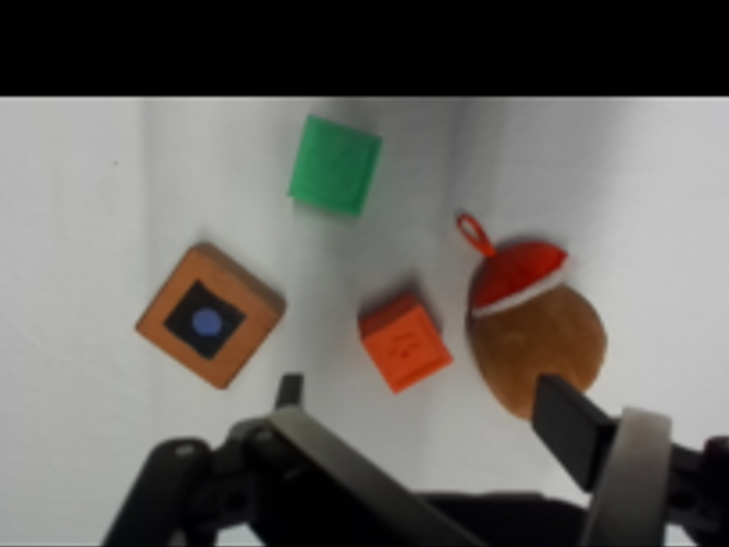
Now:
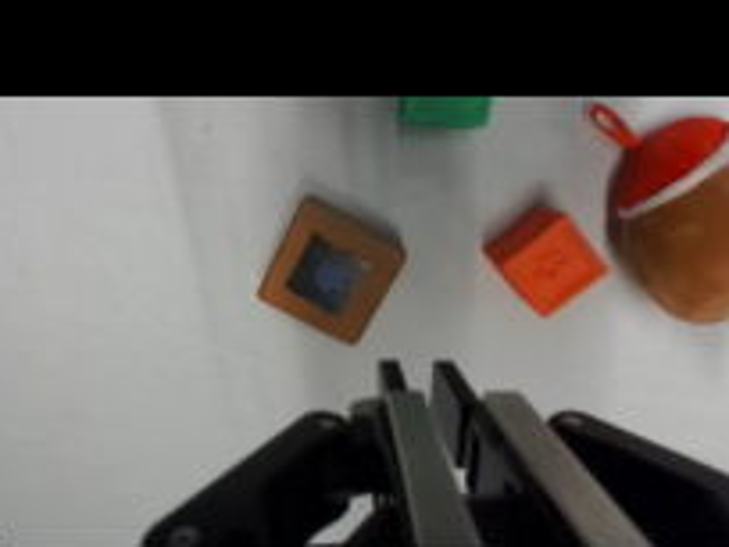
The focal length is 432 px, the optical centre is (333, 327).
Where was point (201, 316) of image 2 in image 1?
[81, 337]
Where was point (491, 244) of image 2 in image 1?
[363, 318]
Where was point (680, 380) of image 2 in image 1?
[519, 465]
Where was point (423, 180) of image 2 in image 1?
[311, 249]
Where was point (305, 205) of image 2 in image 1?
[193, 253]
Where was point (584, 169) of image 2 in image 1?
[450, 267]
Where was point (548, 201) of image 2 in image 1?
[418, 289]
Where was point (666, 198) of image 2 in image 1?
[504, 306]
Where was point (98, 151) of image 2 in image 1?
[1, 161]
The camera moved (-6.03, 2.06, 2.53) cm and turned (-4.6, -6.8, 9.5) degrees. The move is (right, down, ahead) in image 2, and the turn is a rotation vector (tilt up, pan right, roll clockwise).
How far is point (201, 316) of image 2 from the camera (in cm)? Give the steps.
Match in image 1: (81, 337)
Lens distortion: small
Without the rotation = (81, 337) rotated by (4.6, 6.8, -9.5) degrees = (148, 338)
Shift in x = 148 - 201 = -53 px
Pixels from centre = 148 - 333 = -185 px
Depth = (focal length * move right - pixels from centre * move ahead) / shift = (432 * (-6.03) - (-185) * 2.53) / (-53) = (-2604.96 - (-468.05)) / (-53) = -2136.91 / (-53) = 40.3 cm
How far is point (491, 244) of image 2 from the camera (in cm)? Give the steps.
Match in image 1: (363, 318)
Lens distortion: small
Without the rotation = (363, 318) rotated by (4.6, 6.8, -9.5) degrees = (410, 274)
Shift in x = 410 - 491 = -81 px
Pixels from centre = 410 - 333 = 77 px
Depth = (focal length * move right - pixels from centre * move ahead) / shift = (432 * (-6.03) - 77 * 2.53) / (-81) = (-2604.96 - 194.81) / (-81) = -2799.77 / (-81) = 34.6 cm
